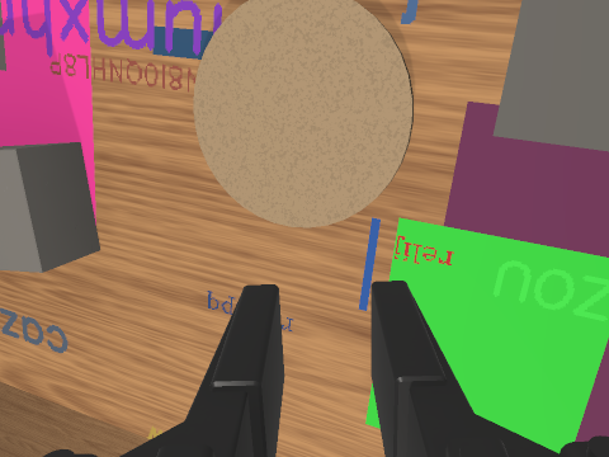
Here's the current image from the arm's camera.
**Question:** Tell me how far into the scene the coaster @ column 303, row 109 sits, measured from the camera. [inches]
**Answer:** 7.2 inches.

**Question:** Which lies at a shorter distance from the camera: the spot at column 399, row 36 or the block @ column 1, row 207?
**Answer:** The spot at column 399, row 36.

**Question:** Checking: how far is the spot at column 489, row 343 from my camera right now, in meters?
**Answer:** 0.185 meters.

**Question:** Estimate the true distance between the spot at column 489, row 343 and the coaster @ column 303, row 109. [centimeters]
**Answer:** 11.6 centimeters.

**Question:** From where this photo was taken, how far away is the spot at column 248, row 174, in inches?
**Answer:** 7.9 inches.

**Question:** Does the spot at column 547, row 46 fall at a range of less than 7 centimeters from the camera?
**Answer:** Nope.

